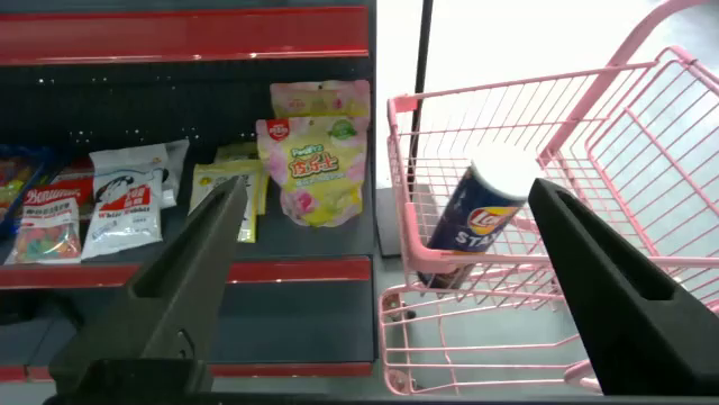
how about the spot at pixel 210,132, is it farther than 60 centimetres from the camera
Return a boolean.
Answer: True
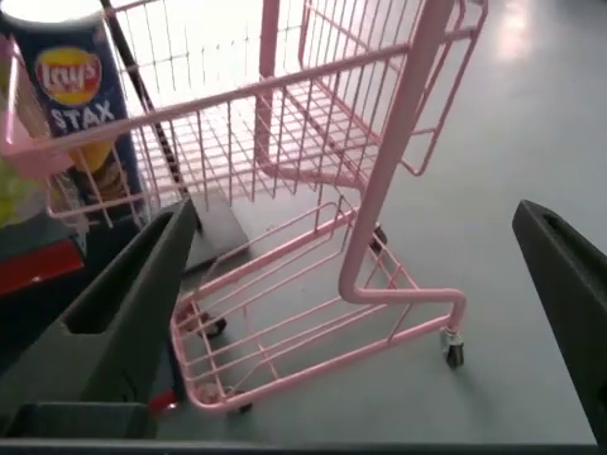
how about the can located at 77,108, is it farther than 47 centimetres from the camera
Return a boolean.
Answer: False
